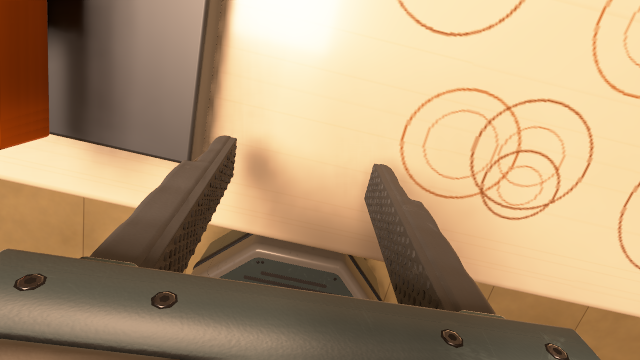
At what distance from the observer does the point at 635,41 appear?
219mm

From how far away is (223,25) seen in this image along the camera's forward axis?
22.1cm

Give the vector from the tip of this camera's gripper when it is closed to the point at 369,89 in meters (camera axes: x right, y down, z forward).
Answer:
(0.042, -0.053, 0.023)

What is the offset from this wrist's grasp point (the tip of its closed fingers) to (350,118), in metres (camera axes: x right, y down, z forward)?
(0.030, -0.035, 0.030)

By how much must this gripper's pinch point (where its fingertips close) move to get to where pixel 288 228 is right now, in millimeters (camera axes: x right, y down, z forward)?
(-14, 42, 57)

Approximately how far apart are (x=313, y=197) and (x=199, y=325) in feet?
0.635

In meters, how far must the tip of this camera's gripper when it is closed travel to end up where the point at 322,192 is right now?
0.051

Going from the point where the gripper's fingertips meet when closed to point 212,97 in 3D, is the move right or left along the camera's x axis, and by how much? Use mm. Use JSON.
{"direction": "left", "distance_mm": 61}

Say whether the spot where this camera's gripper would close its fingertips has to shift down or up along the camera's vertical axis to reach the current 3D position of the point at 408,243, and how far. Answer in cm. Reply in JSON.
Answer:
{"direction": "down", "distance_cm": 3.0}

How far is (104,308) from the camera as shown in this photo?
63mm

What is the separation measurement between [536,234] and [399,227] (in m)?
0.173

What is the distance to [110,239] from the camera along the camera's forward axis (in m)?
0.097

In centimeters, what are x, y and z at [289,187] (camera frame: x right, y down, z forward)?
(-2.2, 0.5, 25.5)

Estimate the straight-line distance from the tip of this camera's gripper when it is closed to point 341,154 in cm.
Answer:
4.7

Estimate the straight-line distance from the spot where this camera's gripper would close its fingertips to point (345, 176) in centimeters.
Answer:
5.1

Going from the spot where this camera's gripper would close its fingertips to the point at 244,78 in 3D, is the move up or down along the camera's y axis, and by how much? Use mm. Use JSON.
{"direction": "up", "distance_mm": 60}

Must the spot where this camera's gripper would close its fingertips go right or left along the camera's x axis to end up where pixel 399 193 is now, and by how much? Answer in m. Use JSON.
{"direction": "right", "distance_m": 0.048}

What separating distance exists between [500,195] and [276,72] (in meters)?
0.178

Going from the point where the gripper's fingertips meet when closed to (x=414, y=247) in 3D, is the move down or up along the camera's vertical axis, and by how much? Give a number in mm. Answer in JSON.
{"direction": "down", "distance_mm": 30}

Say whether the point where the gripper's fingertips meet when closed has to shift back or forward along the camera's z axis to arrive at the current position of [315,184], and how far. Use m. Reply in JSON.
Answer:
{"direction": "forward", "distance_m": 0.045}
